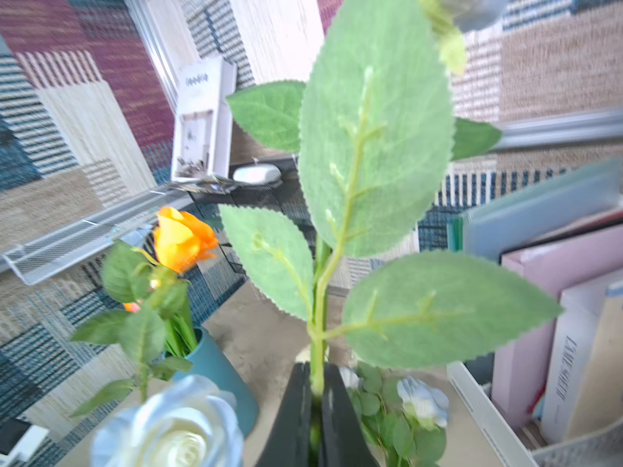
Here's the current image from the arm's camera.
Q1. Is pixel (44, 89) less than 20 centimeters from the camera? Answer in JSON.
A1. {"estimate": false}

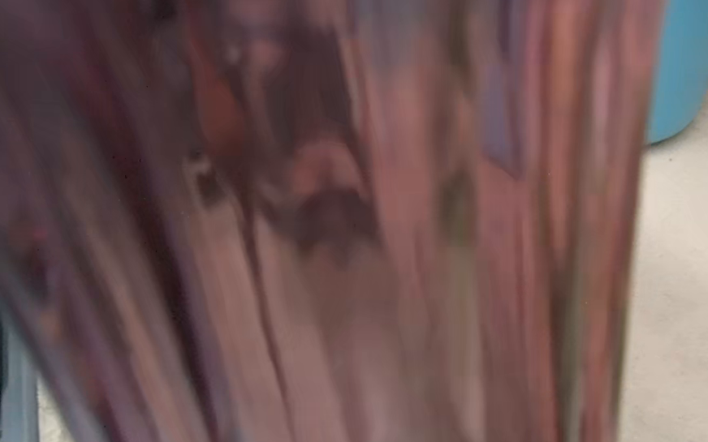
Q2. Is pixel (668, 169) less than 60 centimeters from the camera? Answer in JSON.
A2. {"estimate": true}

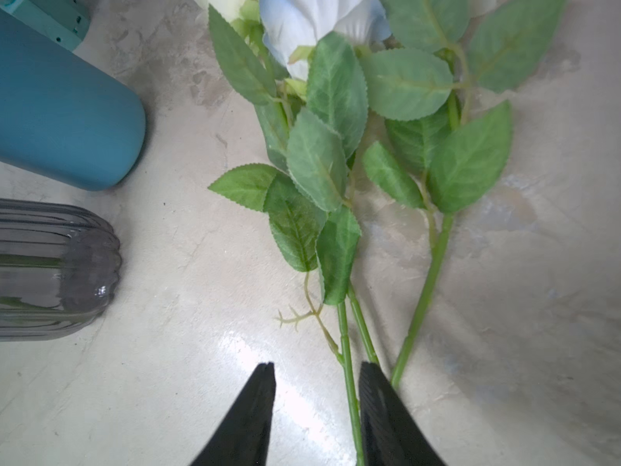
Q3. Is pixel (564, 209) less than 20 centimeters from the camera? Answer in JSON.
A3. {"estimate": true}

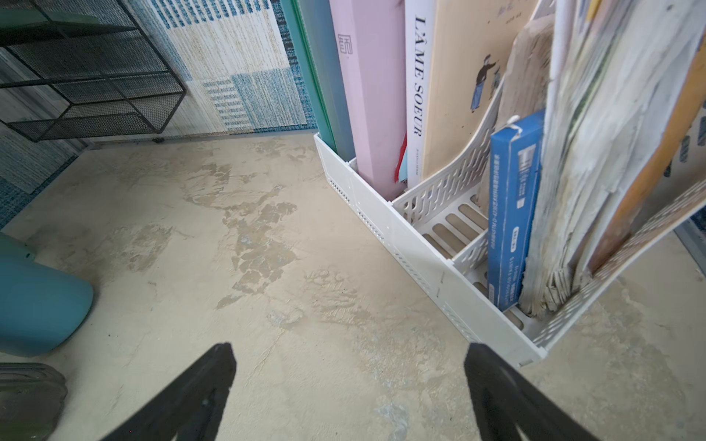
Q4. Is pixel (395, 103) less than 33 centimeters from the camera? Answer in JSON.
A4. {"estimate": true}

